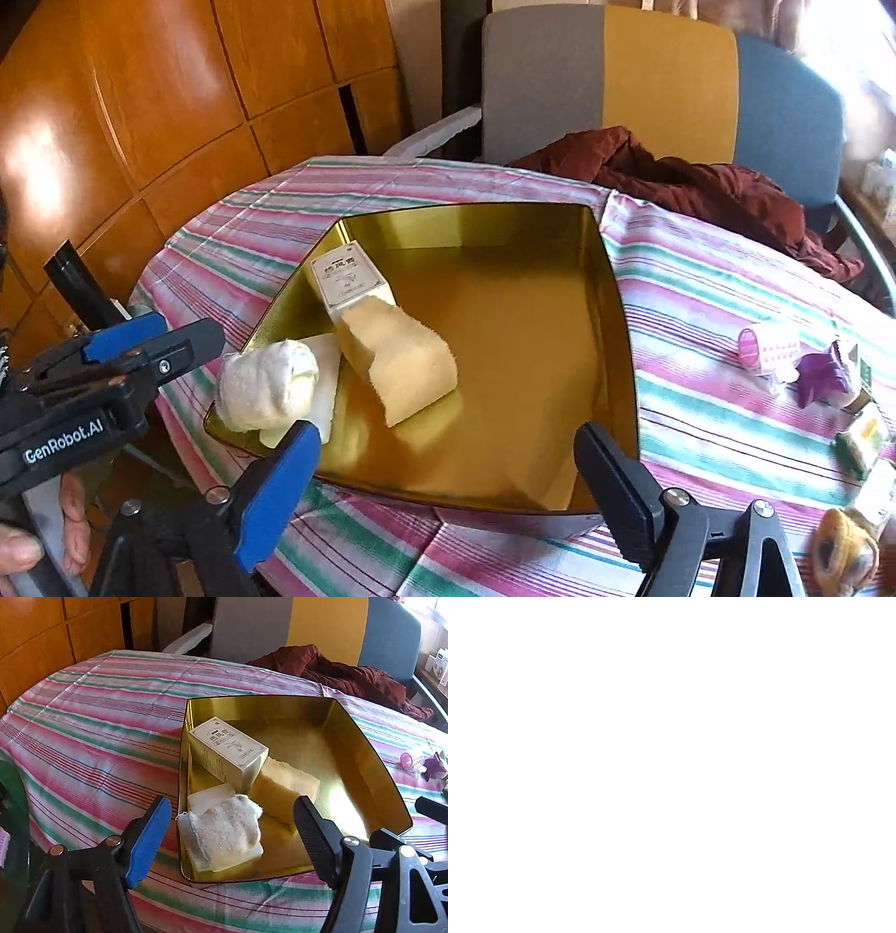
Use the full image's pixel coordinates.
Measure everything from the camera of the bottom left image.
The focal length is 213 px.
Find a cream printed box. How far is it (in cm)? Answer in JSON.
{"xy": [227, 751], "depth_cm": 25.2}
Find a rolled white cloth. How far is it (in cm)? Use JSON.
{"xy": [224, 827], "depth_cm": 16.9}
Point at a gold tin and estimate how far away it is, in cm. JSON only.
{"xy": [260, 708], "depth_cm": 36.7}
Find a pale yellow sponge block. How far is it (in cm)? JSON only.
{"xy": [288, 786], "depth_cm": 21.4}
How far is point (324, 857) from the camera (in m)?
0.07
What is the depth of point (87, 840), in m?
0.20
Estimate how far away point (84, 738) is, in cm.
33.1
